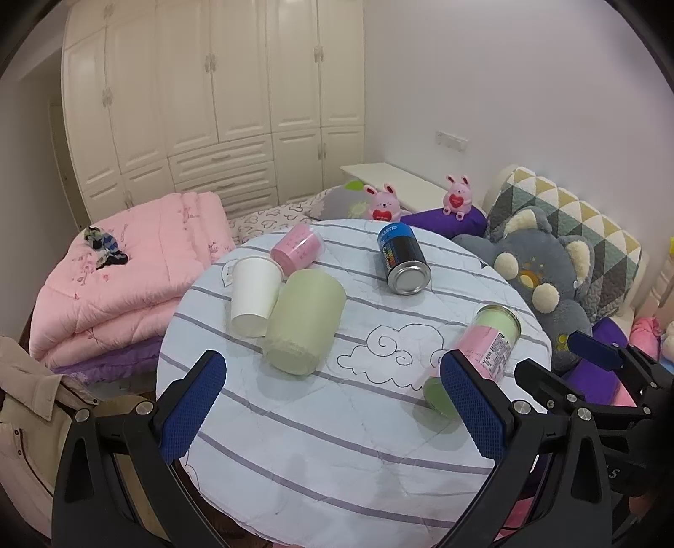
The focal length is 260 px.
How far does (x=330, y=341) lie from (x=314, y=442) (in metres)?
0.11

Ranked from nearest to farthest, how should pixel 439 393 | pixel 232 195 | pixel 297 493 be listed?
pixel 297 493 < pixel 439 393 < pixel 232 195

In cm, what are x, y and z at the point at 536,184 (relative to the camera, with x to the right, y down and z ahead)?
(80.5, -36.9, 73.1)

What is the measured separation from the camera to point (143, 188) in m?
1.45

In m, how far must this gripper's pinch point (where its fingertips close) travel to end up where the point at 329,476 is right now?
0.15

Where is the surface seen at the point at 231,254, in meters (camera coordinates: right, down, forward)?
(-0.187, -0.044, 0.458)

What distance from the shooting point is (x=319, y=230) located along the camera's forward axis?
51.5cm

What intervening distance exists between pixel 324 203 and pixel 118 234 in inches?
43.02

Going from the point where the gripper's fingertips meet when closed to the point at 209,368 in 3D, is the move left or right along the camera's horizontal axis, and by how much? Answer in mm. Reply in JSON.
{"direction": "left", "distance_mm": 50}

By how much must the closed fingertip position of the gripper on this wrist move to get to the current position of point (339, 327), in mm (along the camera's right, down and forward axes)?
(10, 28, 195)

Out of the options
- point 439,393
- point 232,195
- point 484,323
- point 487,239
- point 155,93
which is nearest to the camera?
point 439,393

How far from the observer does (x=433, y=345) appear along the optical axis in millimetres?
298

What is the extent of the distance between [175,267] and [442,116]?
1519mm

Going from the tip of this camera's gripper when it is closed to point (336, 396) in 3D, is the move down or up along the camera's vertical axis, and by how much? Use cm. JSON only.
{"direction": "down", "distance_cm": 8.8}

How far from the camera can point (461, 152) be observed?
1170 millimetres

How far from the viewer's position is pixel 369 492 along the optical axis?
0.553 ft

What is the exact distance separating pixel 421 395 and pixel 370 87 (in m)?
2.15

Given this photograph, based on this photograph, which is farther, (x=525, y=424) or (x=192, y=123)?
(x=192, y=123)

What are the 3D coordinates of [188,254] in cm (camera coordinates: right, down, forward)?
(-50.4, -8.3, 81.2)

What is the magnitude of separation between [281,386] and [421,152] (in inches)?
64.39

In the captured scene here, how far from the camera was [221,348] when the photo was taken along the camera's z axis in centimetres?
29.7

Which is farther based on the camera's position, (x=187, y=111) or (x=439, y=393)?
(x=187, y=111)

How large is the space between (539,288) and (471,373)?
78.3 centimetres

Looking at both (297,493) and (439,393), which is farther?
(439,393)

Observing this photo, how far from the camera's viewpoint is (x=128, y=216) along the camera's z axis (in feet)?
3.39

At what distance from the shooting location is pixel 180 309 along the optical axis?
0.35 meters

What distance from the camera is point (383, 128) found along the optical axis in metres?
1.71
